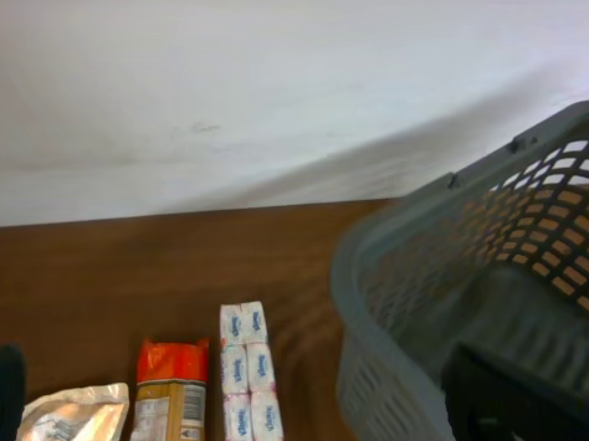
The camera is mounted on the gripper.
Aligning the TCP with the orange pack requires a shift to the left.
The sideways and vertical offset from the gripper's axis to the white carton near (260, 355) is 0.013 m right and 0.264 m down.
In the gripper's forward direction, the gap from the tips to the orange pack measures 0.291 m.
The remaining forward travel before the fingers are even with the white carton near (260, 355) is 0.272 m.
